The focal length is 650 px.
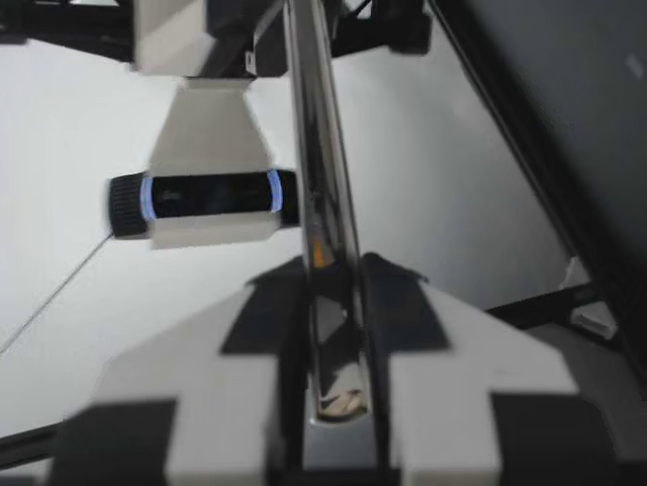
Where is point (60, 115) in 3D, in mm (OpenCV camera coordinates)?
(-358, -156, 814)

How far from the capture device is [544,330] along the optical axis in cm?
65.4

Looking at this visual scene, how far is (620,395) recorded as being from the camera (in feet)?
1.848

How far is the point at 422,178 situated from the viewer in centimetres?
73.1

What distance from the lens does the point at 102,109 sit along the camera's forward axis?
31.99 inches

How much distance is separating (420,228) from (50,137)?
1.561ft

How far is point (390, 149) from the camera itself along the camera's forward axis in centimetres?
75.1

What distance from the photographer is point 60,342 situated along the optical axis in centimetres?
71.0

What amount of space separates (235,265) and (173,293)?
0.073m

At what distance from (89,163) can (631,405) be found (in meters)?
0.652

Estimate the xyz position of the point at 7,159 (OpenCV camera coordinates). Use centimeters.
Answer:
(-41.7, -9.9, 79.9)

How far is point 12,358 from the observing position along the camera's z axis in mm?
716

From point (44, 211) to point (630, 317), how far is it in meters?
0.652

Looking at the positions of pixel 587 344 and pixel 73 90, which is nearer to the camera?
pixel 587 344

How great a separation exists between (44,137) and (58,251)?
0.509 feet

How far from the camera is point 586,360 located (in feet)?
1.976

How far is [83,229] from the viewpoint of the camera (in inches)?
30.12

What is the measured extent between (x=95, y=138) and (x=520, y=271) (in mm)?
534

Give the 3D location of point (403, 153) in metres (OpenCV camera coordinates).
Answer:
(0.070, -0.099, 0.746)

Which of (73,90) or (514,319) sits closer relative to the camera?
(514,319)

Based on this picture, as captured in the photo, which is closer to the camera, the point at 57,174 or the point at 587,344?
the point at 587,344
